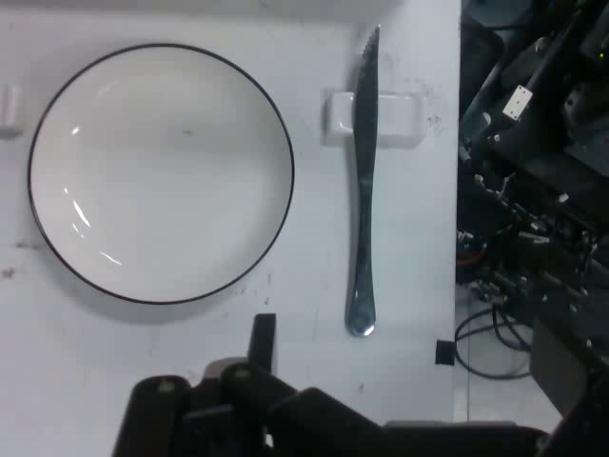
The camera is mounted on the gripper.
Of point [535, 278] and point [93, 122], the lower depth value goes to point [93, 122].
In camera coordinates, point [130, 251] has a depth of forty-one centimetres.
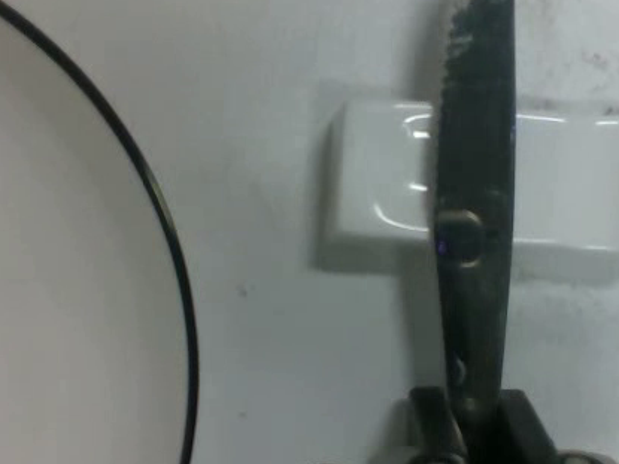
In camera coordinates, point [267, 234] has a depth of twenty-one centimetres.
